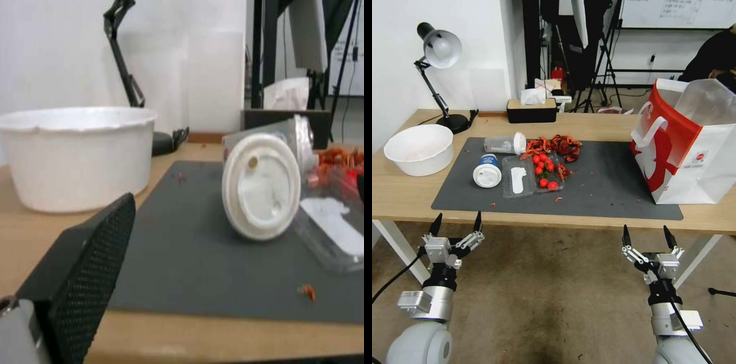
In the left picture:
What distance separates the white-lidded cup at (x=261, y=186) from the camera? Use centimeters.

28.8

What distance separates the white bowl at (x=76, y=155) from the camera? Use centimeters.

33.5

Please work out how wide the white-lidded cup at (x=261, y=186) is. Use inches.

3.5

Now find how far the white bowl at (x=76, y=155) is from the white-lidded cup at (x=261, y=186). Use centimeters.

23.1

